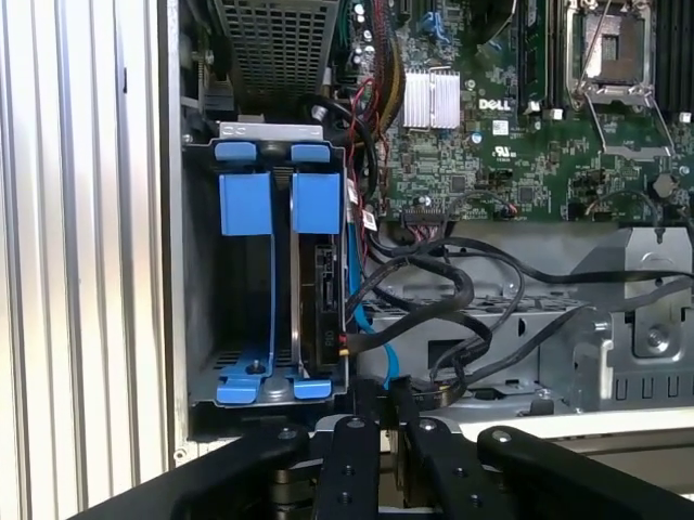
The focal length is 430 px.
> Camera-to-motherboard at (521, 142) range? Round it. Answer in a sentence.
The distance between the lens and the motherboard at (521, 142) is 35 cm.
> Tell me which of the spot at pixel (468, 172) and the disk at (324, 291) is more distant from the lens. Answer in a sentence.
Between the spot at pixel (468, 172) and the disk at (324, 291), the greater distance from the camera belongs to the spot at pixel (468, 172).
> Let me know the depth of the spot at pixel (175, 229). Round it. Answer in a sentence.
The distance from the camera to the spot at pixel (175, 229) is 17 cm.
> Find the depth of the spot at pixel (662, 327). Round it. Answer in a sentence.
The camera is separated from the spot at pixel (662, 327) by 28 cm.
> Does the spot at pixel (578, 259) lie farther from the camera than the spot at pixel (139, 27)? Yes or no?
Yes.
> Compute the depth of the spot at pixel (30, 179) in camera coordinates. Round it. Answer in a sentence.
From the lens, the spot at pixel (30, 179) is about 31 cm away.
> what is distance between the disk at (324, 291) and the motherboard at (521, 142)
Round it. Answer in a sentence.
The straight-line distance between the disk at (324, 291) and the motherboard at (521, 142) is 25 cm.
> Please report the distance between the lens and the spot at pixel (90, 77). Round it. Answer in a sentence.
In camera coordinates, the spot at pixel (90, 77) has a depth of 31 cm.
